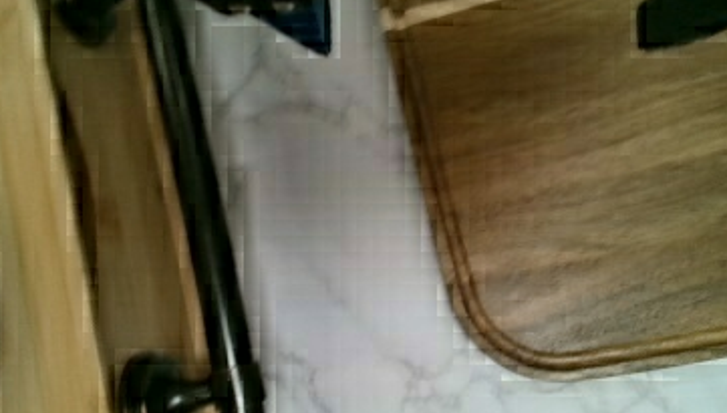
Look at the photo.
Along the viewing direction, how far away is the surface at 456,305? I need it in centimetres. Leave out the unit.
=> 35.5
How far is the handle near 202,228 from me, looking through this camera? I need it in centimetres. Leave out the unit.
=> 30.9
How far is the surface at 595,345 from where the picture was taken? I need it in centimetres. Leave out the unit.
=> 34.2
